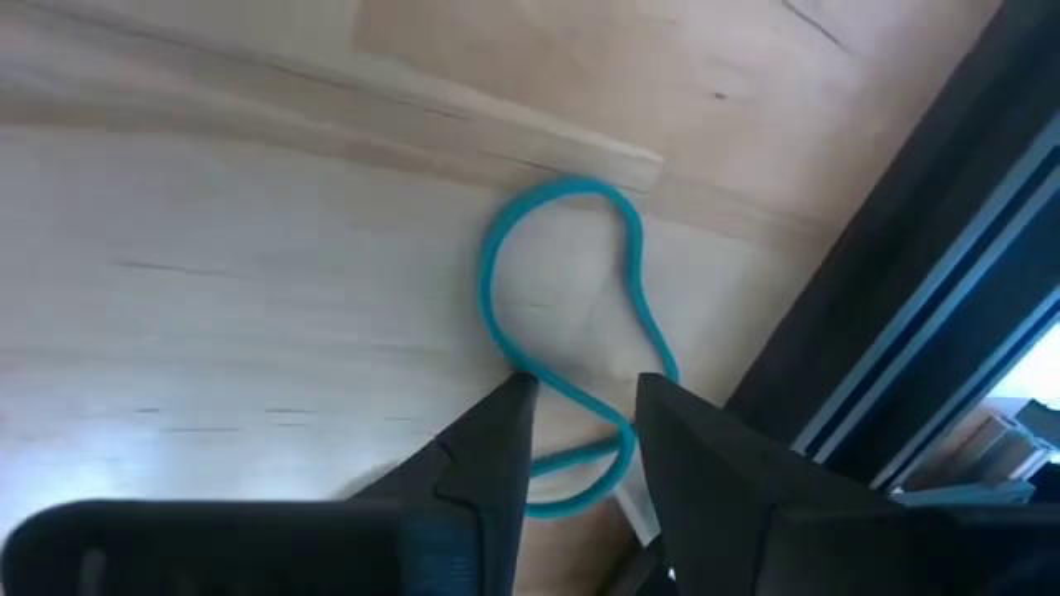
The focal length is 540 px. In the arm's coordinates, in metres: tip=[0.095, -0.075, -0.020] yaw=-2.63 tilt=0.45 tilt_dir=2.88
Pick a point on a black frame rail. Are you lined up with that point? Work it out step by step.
Black frame rail: pixel (928, 280)
Spot straight below the gripper: (583, 393)
Offset right in the picture ≈ 0.070 m
Offset up in the picture ≈ 0.019 m
Picture right, in the arm's axes = (cos(yaw), sin(yaw)) = (cos(-2.63), sin(-2.63)) = (-0.872, -0.490)
Picture up, in the arm's axes = (-sin(yaw), cos(yaw)) = (0.490, -0.872)
Move = offset right × picture right + offset up × picture up = 0.070 × (-0.872, -0.490) + 0.019 × (0.490, -0.872) = (-0.052, -0.051) m
Goal = tip + move = (0.095, -0.075) + (-0.052, -0.051) = (0.043, -0.126) m
Length of the move = √((-0.052)² + (-0.051)²) = 0.073 m
Lined up (within 0.02 m)? 0.073 ≥ 0.02, so no
